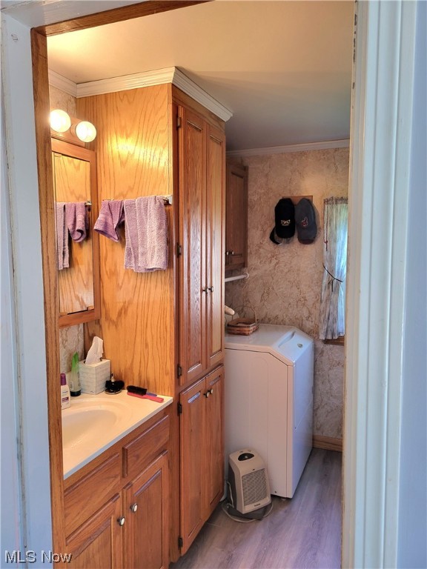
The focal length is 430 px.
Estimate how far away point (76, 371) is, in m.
1.922
